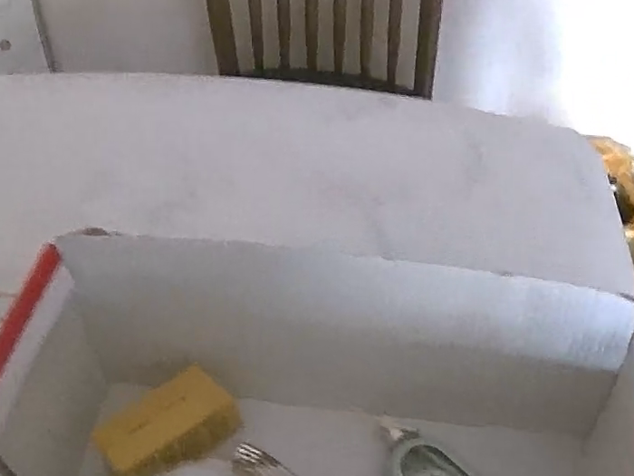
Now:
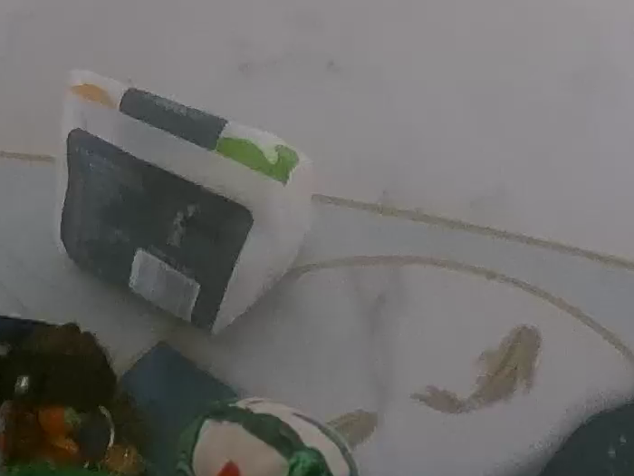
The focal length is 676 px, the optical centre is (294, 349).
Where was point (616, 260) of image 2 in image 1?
hidden
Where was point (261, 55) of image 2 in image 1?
out of view
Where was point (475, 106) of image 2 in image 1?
[25, 221]
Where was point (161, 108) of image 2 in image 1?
out of view
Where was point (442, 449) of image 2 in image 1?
out of view
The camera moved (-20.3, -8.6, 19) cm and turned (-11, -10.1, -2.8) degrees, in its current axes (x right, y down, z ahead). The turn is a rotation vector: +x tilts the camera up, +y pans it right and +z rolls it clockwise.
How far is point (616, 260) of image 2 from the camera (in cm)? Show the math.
In image 1: hidden, so can't triangulate
Estimated depth: about 25.0 cm
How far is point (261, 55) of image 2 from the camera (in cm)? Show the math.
In image 1: out of view, so can't triangulate
Estimated depth: about 34.7 cm
